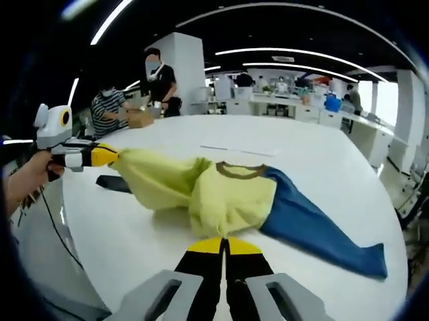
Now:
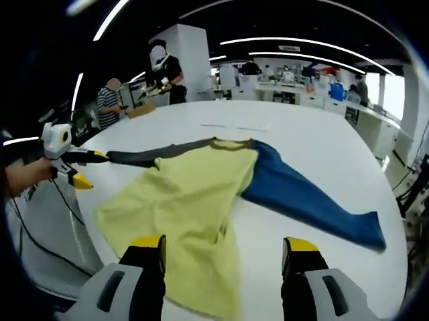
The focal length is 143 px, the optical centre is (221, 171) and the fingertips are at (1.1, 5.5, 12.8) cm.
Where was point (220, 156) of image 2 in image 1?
[236, 185]
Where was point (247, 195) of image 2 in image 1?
[266, 229]
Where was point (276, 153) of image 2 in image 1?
[291, 183]
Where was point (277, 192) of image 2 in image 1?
[294, 226]
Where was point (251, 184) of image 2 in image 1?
[269, 217]
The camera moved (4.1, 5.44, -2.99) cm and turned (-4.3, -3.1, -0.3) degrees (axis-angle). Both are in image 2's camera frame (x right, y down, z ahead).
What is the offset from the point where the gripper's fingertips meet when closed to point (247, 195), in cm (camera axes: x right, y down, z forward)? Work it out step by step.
Same point in image 1: (266, 229)
Lens distortion: too large to triangulate
Depth ≈ 24.7 cm
Right of the camera ≈ 4.7 cm
Down from the camera ≈ 4.2 cm
Offset = (right, down, depth) − fingertips = (4.7, 4.2, 24.7) − (1.1, 5.5, 12.8) = (3.6, -1.3, 11.9) cm
Between the fingers? no
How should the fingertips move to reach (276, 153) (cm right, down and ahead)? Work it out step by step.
Same point in image 1: (291, 183)
Lens distortion: too large to triangulate
Depth ≈ 34.1 cm
Right of the camera ≈ 14.0 cm
Down from the camera ≈ -4.7 cm
Offset = (right, down, depth) − fingertips = (14.0, -4.7, 34.1) − (1.1, 5.5, 12.8) = (12.9, -10.2, 21.3) cm
Between the fingers? no
